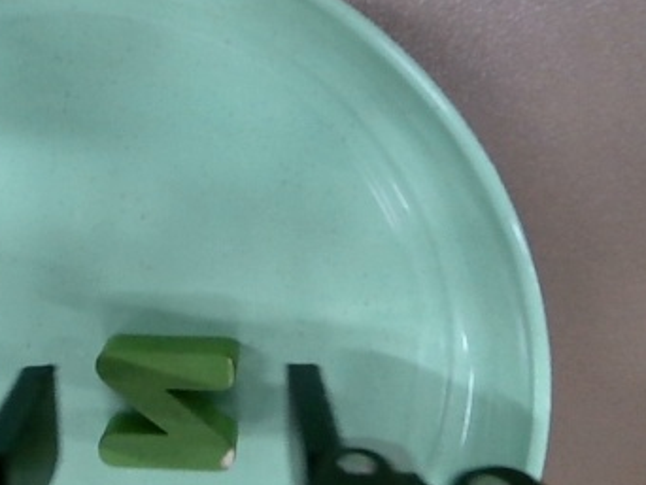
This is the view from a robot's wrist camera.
Operator: Test item: indicate whether the pale mint green plate located at (x=6, y=136) is located left or right of the gripper.
Robot: Left
Operator: How far off are the gripper fingertips from the green letter located at (x=161, y=376)?
Robot: 0.7 cm
Operator: image from the wrist: is it up or down to get on the pale mint green plate located at (x=6, y=136)
Robot: Up
Operator: What distance is the pale mint green plate located at (x=6, y=136) from the camera at?
Robot: 16.1 cm
